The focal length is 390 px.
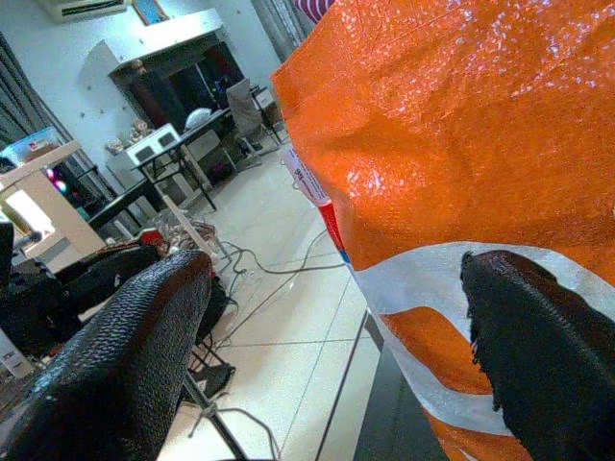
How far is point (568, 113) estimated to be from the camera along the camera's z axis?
4.89 inches

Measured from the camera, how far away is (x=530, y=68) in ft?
0.409

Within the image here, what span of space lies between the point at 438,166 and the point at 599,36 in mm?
63

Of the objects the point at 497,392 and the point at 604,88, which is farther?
the point at 604,88

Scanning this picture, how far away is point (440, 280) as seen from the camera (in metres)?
0.194

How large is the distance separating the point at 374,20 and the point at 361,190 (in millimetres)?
79

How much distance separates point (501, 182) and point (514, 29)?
53 millimetres

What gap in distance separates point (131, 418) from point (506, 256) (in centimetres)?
8.5

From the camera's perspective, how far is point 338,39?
16.4cm

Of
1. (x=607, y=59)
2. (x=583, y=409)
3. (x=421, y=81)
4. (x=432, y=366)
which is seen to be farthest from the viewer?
(x=432, y=366)

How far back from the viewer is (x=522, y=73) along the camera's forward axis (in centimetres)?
12.6

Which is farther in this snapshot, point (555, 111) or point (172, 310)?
point (555, 111)

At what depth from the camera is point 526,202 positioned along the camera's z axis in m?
0.145

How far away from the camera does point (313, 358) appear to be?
1.140 metres

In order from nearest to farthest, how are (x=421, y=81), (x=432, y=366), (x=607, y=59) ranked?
(x=607, y=59), (x=421, y=81), (x=432, y=366)

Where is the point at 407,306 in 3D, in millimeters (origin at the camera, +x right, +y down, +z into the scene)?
(59, 46, 224)

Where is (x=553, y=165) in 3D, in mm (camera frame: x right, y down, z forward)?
(86, -22, 134)

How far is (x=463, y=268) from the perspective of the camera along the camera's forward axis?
10.6cm

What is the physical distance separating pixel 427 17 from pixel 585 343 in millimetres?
119

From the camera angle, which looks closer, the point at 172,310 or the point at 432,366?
the point at 172,310

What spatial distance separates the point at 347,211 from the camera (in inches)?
8.66

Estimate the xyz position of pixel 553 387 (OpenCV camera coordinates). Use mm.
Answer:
(43, 28, 67)

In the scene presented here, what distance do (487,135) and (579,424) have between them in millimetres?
106
